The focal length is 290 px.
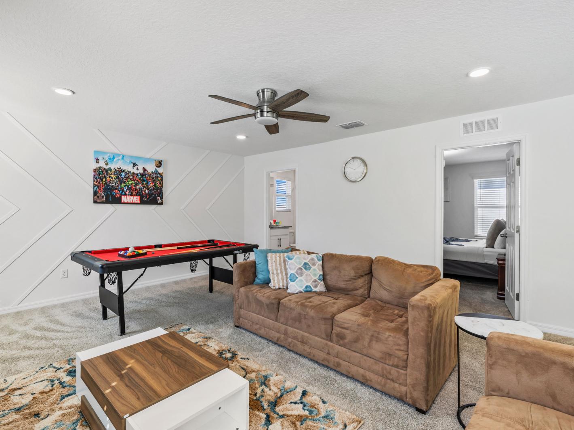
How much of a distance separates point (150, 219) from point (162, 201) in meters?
0.35

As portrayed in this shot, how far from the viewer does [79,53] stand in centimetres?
215

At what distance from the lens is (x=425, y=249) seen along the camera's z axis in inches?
154

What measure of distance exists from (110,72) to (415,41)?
2425 mm

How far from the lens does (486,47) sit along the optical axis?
2.13 meters

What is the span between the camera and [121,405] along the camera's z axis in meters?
1.26

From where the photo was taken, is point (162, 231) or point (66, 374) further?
point (162, 231)

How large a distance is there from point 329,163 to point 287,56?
2.78 m

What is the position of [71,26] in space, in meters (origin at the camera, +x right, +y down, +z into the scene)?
(-1.39, -1.21, 1.85)

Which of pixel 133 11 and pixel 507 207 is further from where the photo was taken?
pixel 507 207

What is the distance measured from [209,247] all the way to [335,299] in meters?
2.12

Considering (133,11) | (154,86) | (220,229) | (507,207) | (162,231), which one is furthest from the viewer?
(220,229)

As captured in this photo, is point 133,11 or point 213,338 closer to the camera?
point 133,11

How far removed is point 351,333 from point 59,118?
4302mm

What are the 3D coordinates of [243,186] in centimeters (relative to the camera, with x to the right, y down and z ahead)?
(-94, -60, 626)

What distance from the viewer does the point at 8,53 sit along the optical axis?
214 cm

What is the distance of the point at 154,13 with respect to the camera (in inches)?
68.4

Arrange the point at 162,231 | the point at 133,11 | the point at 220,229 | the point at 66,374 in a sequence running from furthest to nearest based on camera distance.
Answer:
1. the point at 220,229
2. the point at 162,231
3. the point at 66,374
4. the point at 133,11

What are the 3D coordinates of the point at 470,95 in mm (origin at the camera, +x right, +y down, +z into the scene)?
(1847, -1202, 3016)

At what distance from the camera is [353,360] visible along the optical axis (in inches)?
82.7

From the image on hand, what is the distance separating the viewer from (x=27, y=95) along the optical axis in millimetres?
2931

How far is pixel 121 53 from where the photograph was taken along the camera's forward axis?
2.17m

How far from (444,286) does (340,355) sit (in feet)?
2.99
